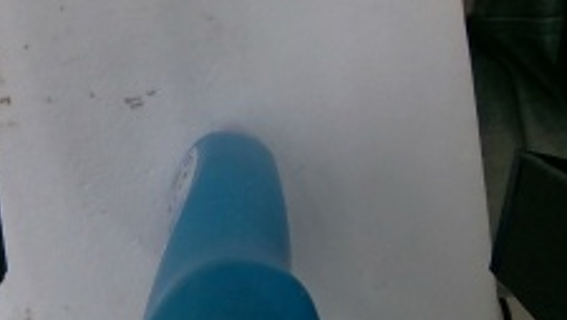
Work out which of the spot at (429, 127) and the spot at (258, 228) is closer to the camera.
Looks like the spot at (258, 228).
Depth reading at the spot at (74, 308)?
It's about 0.298 meters away.
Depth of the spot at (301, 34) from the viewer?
It's about 0.275 meters away.
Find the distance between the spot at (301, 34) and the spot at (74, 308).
I get 0.196 meters.
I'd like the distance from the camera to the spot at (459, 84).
Looks like 0.291 meters.
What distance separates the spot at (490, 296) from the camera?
0.324 meters from the camera.
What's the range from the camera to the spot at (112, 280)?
It's roughly 0.297 meters from the lens.
